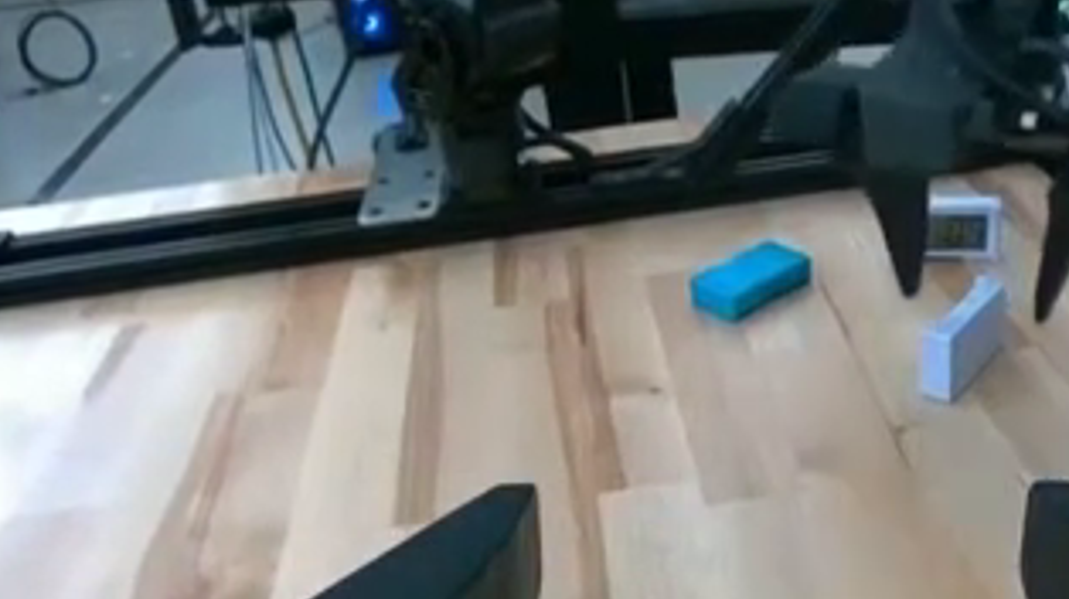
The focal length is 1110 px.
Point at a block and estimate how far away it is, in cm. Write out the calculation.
Position in the image: (740, 284)
Opposite edges: (696, 308), (802, 254)
Span in pixels = sqrt((802 - 696)**2 + (308 - 254)**2) = 119 px
True span ~ 6.7 cm
Depth = focal length * true span / span in pixels = 1110 * 6.7 / 119 = 62.5 cm
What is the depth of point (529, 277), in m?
0.65
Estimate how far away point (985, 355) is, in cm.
52.5
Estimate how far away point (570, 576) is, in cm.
42.5
